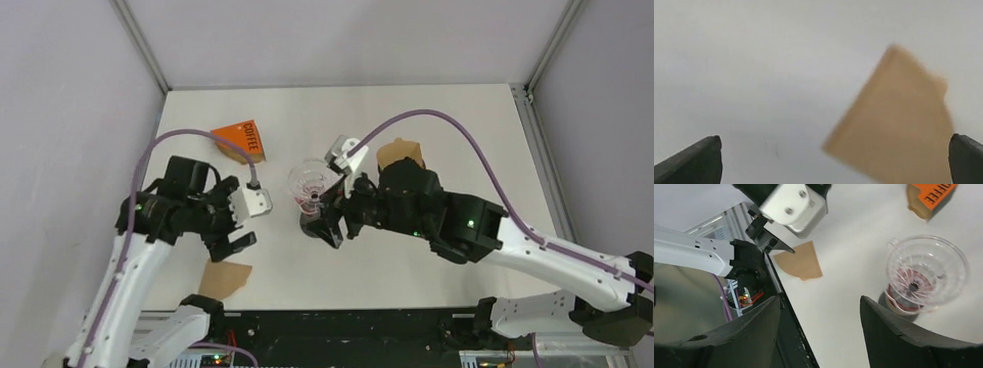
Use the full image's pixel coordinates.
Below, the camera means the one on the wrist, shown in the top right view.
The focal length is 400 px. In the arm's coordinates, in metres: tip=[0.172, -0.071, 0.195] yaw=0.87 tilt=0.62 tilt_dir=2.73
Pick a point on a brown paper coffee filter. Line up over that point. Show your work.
Brown paper coffee filter: at (893, 128)
Spot straight below the gripper: (883, 51)
Error right in the picture ≈ 0.011 m
Error up in the picture ≈ -0.067 m
Picture right, in the arm's axes = (cos(yaw), sin(yaw)) = (cos(0.87), sin(0.87)) = (0.645, 0.764)
Picture up, in the arm's axes = (-sin(yaw), cos(yaw)) = (-0.764, 0.645)
Move = error right × picture right + error up × picture up = 0.011 × (0.645, 0.764) + (-0.067) × (-0.764, 0.645) = (0.058, -0.035) m
New position = tip + move = (0.172, -0.071) + (0.058, -0.035) = (0.230, -0.106) m
Distance to move = √(0.058² + (-0.035)²) = 0.068 m
Lined up to begin with (within 0.02 m)? 0.068 ≥ 0.02, so no
